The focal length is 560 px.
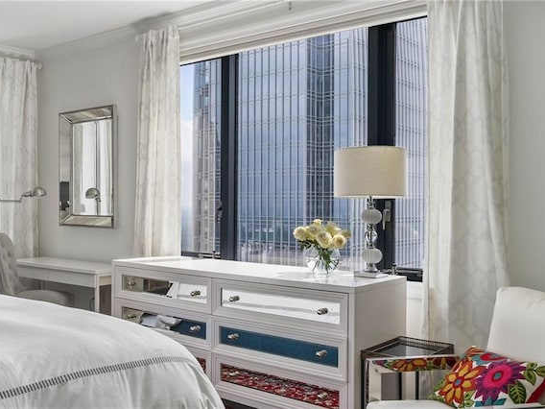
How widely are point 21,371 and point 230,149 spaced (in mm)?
2782

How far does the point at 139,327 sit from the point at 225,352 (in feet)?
3.83

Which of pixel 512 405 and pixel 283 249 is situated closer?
pixel 512 405

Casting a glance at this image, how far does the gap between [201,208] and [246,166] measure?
524 millimetres

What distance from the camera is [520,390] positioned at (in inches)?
77.7

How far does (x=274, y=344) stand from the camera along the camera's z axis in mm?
2937

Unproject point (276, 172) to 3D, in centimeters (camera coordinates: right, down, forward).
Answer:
(3, -22, 395)

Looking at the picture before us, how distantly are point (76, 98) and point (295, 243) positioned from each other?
8.39 ft

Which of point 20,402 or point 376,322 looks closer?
point 20,402

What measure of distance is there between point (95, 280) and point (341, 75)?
89.9 inches

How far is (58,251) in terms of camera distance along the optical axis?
5.15 m

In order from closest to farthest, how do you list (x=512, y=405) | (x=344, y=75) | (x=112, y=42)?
(x=512, y=405) → (x=344, y=75) → (x=112, y=42)

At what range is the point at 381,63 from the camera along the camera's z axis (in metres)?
3.38

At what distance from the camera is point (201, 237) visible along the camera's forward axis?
433cm

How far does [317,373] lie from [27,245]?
11.5ft

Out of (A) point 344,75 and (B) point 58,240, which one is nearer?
(A) point 344,75

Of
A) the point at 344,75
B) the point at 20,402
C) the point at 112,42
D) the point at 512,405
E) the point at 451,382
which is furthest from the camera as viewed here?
the point at 112,42

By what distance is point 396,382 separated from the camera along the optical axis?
8.29 feet

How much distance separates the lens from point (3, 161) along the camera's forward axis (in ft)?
16.7

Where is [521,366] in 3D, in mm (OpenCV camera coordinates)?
(897, 583, 2035)

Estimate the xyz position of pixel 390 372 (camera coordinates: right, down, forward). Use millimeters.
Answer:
(485, 685, 2311)

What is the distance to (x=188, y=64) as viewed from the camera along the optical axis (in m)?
4.41

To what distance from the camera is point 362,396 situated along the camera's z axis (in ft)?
8.73
